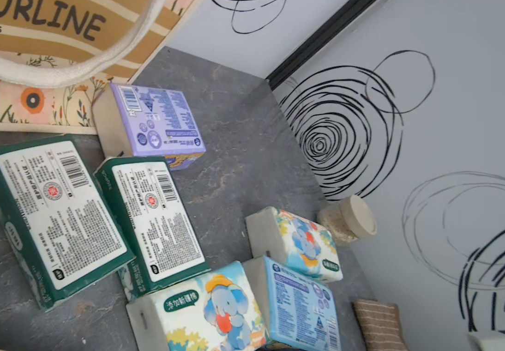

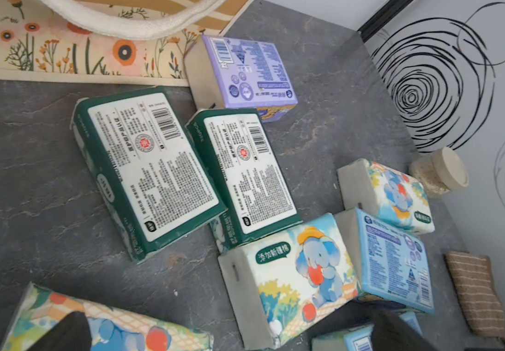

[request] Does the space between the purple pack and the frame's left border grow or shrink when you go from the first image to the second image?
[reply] grow
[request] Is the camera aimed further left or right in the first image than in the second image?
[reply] right
